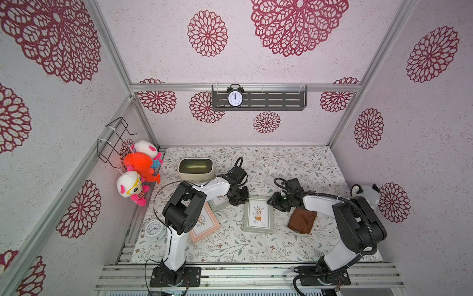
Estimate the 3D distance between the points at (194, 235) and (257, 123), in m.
0.74
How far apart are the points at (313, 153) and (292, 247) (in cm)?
63.7
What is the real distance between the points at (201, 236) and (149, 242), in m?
0.24
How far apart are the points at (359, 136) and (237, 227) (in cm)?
82.3
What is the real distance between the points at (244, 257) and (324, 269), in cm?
31.9
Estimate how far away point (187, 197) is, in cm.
58.2
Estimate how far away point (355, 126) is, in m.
1.04
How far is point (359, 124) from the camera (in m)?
1.00
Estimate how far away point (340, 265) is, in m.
0.60
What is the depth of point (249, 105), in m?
0.96
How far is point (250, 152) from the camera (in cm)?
121.2
